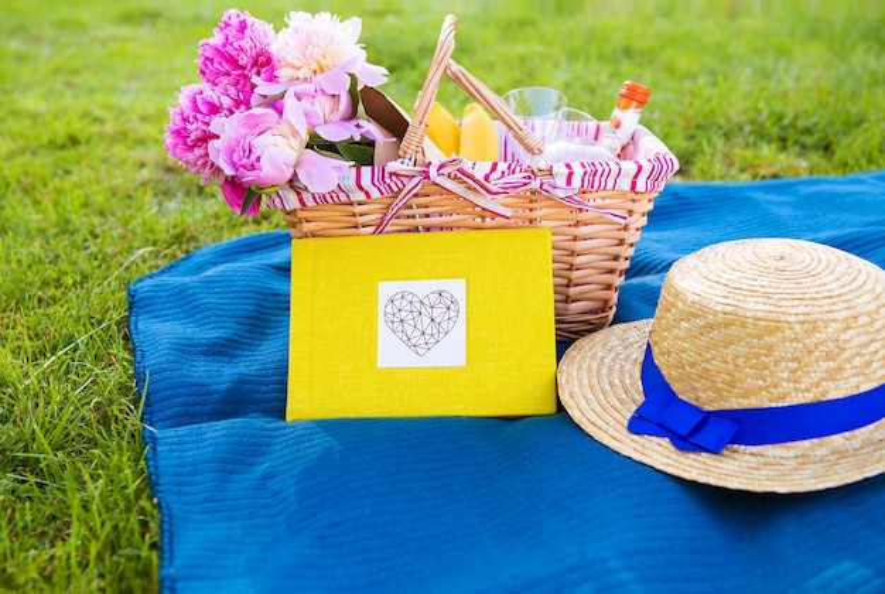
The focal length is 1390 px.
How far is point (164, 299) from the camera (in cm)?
163.8
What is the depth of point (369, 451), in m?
1.333
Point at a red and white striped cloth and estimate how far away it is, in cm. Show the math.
Location: (498, 177)
Endpoints: (266, 197), (676, 166)
Apparent size = sqrt((676 - 266)^2 + (197 - 166)^2) = 411 px
Actual size ≈ 40.7 cm
Depth = focal length * actual size / apparent size = 1390 * 40.7 / 411 = 137.6 cm
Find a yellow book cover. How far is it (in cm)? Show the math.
Location: (422, 324)
Endpoints: (291, 333), (552, 318)
Apparent size = sqrt((552 - 291)^2 + (333 - 318)^2) = 261 px
Actual size ≈ 26.5 cm
Depth = focal length * actual size / apparent size = 1390 * 26.5 / 261 = 141.1 cm
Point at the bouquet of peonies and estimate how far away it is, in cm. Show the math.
Location: (274, 106)
Endpoints: (178, 160), (365, 55)
Apparent size = sqrt((365 - 178)^2 + (160 - 55)^2) = 214 px
Actual size ≈ 20.6 cm
Depth = focal length * actual size / apparent size = 1390 * 20.6 / 214 = 133.8 cm
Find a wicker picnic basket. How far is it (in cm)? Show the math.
Location: (508, 200)
Endpoints: (301, 194), (643, 225)
Apparent size = sqrt((643 - 301)^2 + (225 - 194)^2) = 343 px
Actual size ≈ 34.9 cm
Depth = focal length * actual size / apparent size = 1390 * 34.9 / 343 = 141.4 cm
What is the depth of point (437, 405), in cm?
139.6
